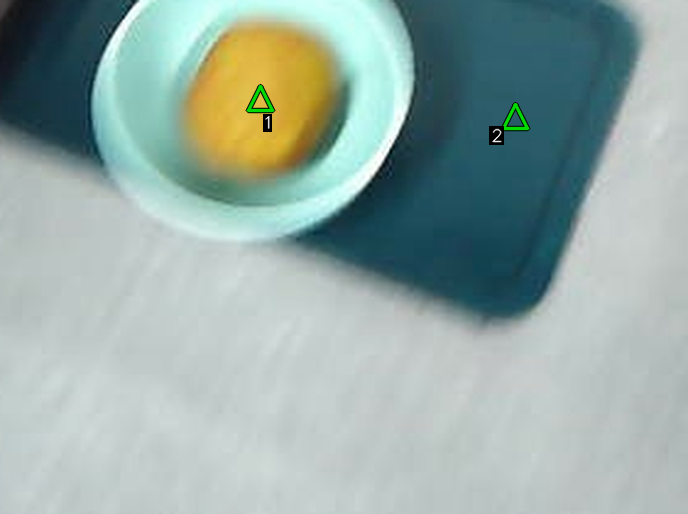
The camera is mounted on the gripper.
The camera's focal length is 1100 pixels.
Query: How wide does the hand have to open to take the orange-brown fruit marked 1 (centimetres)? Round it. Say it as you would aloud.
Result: six centimetres
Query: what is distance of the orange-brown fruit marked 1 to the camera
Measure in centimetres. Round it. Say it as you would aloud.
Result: forty-four centimetres
